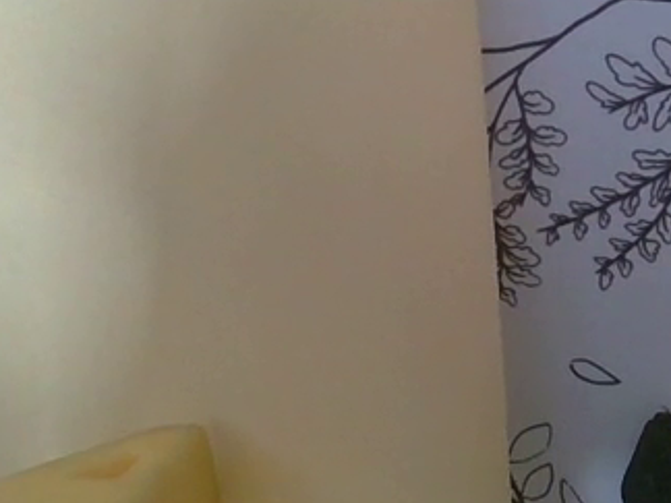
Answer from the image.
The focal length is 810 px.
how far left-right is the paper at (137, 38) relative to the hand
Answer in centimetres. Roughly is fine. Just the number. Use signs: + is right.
-4
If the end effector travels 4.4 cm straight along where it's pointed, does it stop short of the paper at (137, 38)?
no
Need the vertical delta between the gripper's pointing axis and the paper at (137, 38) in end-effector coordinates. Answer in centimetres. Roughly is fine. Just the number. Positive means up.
4
